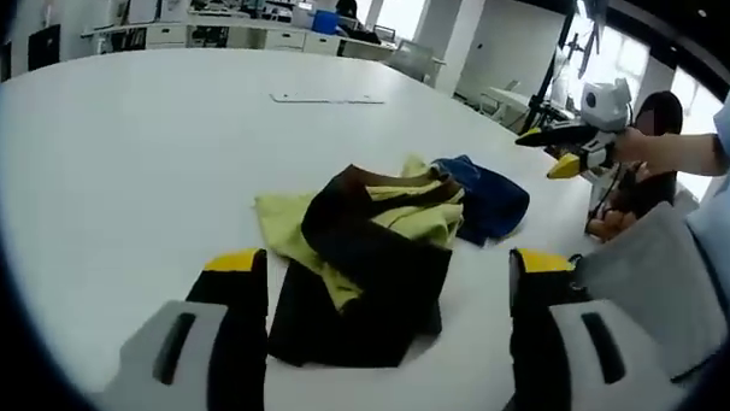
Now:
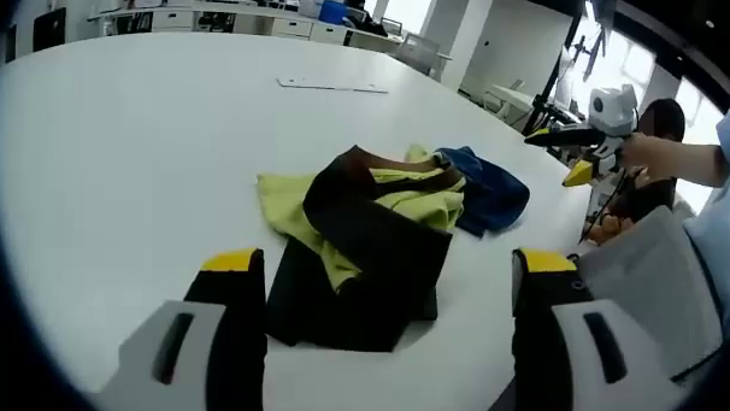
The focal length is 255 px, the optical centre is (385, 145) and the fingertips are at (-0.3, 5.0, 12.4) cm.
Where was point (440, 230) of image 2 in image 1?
[440, 246]
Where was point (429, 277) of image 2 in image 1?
[431, 293]
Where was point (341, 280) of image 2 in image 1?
[344, 300]
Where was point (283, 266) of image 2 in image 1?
[286, 289]
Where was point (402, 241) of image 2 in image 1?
[403, 260]
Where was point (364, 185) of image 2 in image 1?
[361, 206]
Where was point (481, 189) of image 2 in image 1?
[480, 199]
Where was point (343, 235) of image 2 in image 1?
[343, 257]
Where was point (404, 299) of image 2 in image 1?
[407, 316]
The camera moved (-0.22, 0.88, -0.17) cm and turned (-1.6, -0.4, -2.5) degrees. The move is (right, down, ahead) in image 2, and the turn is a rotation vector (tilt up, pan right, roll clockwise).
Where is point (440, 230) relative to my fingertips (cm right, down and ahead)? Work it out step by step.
Match in image 1: (440, 246)
Lens distortion: too large to triangulate
Estimated depth ≈ 16.2 cm
Right of the camera ≈ 3.7 cm
Down from the camera ≈ 5.7 cm
Offset = (right, down, depth) - fingertips = (3.7, 5.7, 16.2) - (-0.3, 5.0, 12.4) = (4.0, 0.7, 3.8) cm
Between the fingers? no
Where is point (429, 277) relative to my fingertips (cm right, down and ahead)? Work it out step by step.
Match in image 1: (431, 293)
Lens distortion: too large to triangulate
Estimated depth ≈ 15.4 cm
Right of the camera ≈ 3.0 cm
Down from the camera ≈ 8.9 cm
Offset = (right, down, depth) - fingertips = (3.0, 8.9, 15.4) - (-0.3, 5.0, 12.4) = (3.3, 3.9, 3.0) cm
Between the fingers? no
